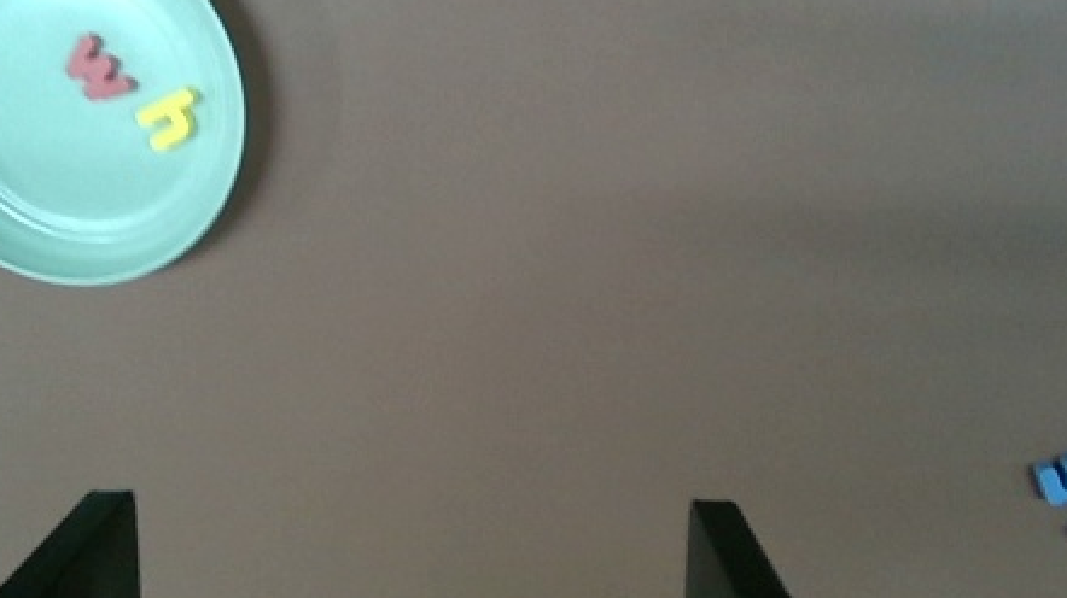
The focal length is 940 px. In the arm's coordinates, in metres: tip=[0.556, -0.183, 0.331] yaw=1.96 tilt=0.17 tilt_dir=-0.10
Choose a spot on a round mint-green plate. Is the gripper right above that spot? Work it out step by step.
Round mint-green plate: at (39, 174)
Going straight down, the gripper lands at: (505, 156)
Gap right in the image ≈ -0.255 m
Gap up in the image ≈ -0.009 m
Image right, in the arm's axes = (cos(yaw), sin(yaw)) = (cos(1.96), sin(1.96)) = (-0.379, 0.925)
Image up, in the arm's axes = (-sin(yaw), cos(yaw)) = (-0.925, -0.379)
Move = gap right * image right + gap up * image up = -0.255 * (-0.379, 0.925) + (-0.009) * (-0.925, -0.379) = (0.105, -0.232) m
New position = tip + move = (0.556, -0.183) + (0.105, -0.232) = (0.661, -0.415) m
Length of the move = sqrt(0.105^2 + (-0.232)^2) = 0.255 m
Lined up (within 0.02 m)? 0.255 >= 0.02, so no
